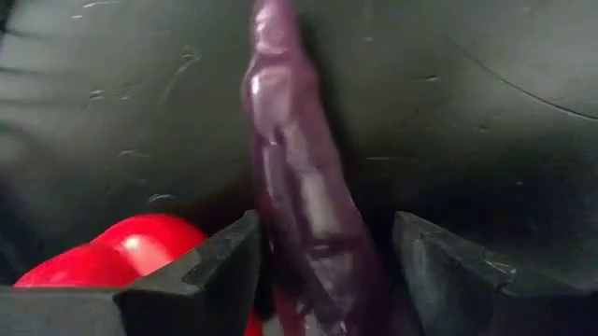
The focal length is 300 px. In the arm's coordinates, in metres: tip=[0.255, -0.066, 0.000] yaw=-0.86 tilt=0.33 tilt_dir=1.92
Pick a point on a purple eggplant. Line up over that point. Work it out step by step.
Purple eggplant: pixel (304, 187)
Where the gripper would land: (329, 223)
Offset right in the picture ≈ -0.005 m
Offset up in the picture ≈ 0.017 m
Picture right, in the arm's axes = (cos(yaw), sin(yaw)) = (cos(-0.86), sin(-0.86)) = (0.652, -0.758)
Picture up, in the arm's axes = (-sin(yaw), cos(yaw)) = (0.758, 0.652)
Move = offset right × picture right + offset up × picture up = -0.005 × (0.652, -0.758) + 0.017 × (0.758, 0.652) = (0.010, 0.015) m
New position = tip + move = (0.255, -0.066) + (0.010, 0.015) = (0.265, -0.051) m
Distance to move = √(0.010² + 0.015²) = 0.018 m
Lined up before moving (within 0.02 m)? 0.018 < 0.02, so yes
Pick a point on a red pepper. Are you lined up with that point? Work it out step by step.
Red pepper: pixel (121, 247)
Where the gripper would land: (329, 223)
Offset right in the picture ≈ -0.064 m
Offset up in the picture ≈ -0.004 m
Picture right, in the arm's axes = (cos(yaw), sin(yaw)) = (cos(-0.86), sin(-0.86)) = (0.652, -0.758)
Picture up, in the arm's axes = (-sin(yaw), cos(yaw)) = (0.758, 0.652)
Move = offset right × picture right + offset up × picture up = -0.064 × (0.652, -0.758) + (-0.004) × (0.758, 0.652) = (-0.045, 0.046) m
New position = tip + move = (0.255, -0.066) + (-0.045, 0.046) = (0.210, -0.020) m
Distance to move = √((-0.045)² + 0.046²) = 0.064 m
Lined up (within 0.02 m)? 0.064 ≥ 0.02, so no
